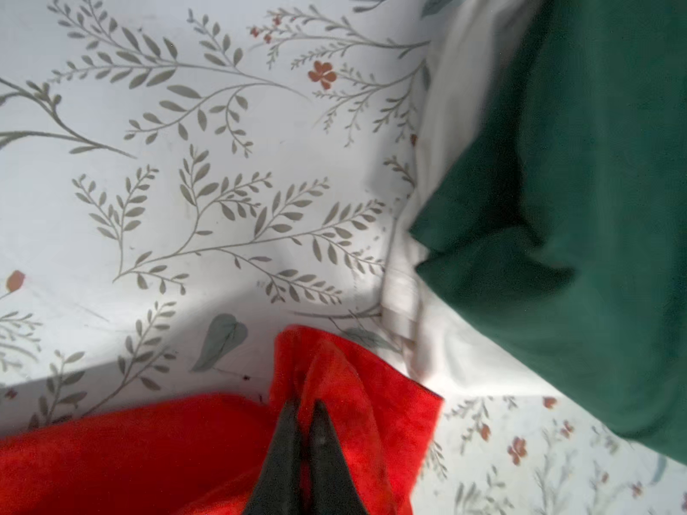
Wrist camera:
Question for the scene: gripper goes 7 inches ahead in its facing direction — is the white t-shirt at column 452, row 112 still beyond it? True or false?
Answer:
False
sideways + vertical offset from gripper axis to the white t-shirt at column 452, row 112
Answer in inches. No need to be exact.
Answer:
3 inches to the right, 3 inches up
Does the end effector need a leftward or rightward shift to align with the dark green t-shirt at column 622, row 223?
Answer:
Right
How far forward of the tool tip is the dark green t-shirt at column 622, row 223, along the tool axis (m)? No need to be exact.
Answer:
~0.03 metres
